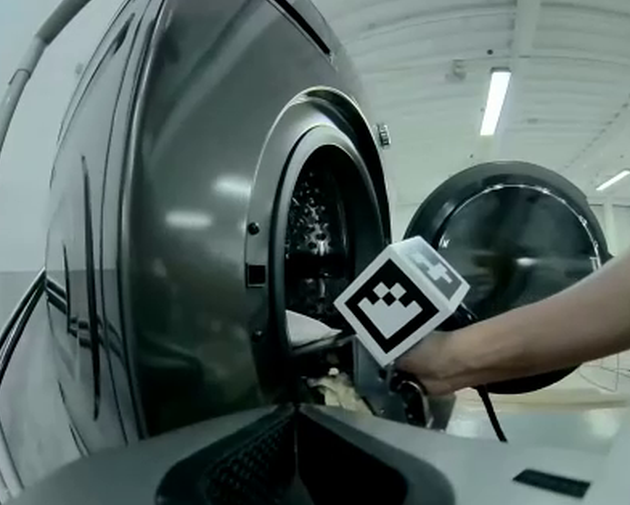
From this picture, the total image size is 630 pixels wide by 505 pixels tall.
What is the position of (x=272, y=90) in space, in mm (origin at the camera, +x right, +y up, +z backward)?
(-29, 119, -163)

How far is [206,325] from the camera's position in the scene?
10.9 cm

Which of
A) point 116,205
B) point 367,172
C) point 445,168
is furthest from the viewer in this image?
point 445,168

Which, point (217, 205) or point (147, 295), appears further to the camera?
point (217, 205)

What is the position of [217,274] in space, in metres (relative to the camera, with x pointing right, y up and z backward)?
(-0.050, -0.010, -0.118)

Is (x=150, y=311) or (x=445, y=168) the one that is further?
(x=445, y=168)

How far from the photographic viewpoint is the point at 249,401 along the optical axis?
0.130 meters

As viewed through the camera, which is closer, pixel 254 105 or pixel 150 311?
pixel 150 311

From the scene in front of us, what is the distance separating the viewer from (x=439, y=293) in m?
0.155

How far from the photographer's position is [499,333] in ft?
0.551

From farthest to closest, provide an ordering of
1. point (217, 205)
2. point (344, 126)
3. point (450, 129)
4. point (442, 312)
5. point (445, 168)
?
point (445, 168) → point (450, 129) → point (344, 126) → point (442, 312) → point (217, 205)

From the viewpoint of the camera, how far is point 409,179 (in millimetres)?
5438

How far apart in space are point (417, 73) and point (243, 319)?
3.284 m

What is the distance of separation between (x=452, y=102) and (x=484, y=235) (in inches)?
133.91

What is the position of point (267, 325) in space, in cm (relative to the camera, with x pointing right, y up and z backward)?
(-3.2, -5.0, -15.9)

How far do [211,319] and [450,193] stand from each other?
51.0 cm

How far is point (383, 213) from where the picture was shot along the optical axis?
515 millimetres

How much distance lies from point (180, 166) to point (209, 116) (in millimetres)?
37

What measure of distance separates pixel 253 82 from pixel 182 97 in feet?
0.203

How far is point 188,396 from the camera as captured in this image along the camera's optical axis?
0.312ft

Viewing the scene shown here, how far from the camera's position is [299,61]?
19.9 centimetres

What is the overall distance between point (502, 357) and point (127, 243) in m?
0.258

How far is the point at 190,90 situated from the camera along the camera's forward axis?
0.348 ft
